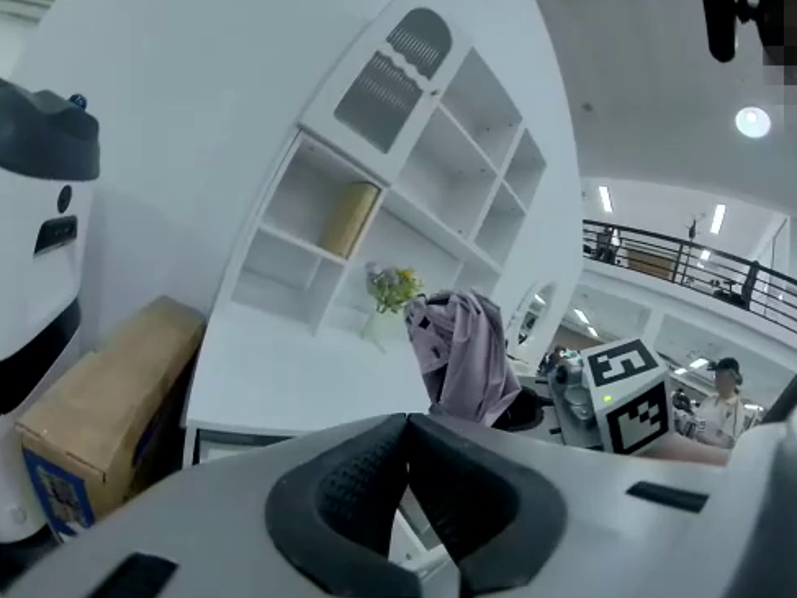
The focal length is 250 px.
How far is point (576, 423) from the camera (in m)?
0.159
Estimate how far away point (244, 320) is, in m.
0.601
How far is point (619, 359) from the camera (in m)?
0.164
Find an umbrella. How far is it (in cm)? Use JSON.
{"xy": [465, 354], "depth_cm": 16.8}
